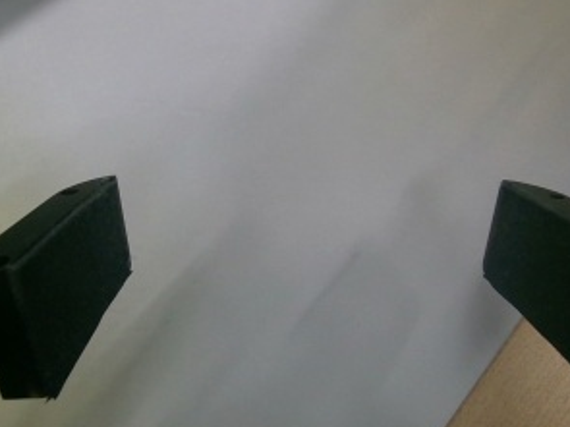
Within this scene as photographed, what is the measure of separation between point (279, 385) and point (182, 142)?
3.29 inches

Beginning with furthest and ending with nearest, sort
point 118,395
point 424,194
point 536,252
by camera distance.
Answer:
1. point 424,194
2. point 118,395
3. point 536,252

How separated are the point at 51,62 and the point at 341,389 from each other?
15.5cm

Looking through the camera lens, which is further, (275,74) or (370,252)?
(275,74)

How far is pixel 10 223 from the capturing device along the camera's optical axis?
0.433 feet

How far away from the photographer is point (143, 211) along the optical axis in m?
0.132

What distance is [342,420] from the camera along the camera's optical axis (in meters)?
0.107

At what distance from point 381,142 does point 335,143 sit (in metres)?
0.015

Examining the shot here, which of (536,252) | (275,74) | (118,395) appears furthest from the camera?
(275,74)

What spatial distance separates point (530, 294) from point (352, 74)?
0.097 m

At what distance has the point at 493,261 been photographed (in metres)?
0.101

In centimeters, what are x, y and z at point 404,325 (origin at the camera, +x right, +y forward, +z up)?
(3.3, 11.6, -3.1)

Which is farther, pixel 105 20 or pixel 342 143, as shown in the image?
pixel 105 20

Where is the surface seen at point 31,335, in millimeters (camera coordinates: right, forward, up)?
(-40, 66, -19)

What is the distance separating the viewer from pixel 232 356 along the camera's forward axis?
11.4 centimetres

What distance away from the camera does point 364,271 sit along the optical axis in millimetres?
123

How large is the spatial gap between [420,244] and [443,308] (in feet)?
0.063

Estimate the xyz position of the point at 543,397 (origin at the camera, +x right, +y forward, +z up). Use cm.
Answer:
(6.6, 10.8, -4.7)

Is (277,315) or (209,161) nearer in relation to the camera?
(277,315)

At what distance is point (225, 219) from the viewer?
131 millimetres

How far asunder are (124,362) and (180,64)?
0.105m

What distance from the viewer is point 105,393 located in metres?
0.111

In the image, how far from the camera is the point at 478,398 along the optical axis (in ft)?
0.356
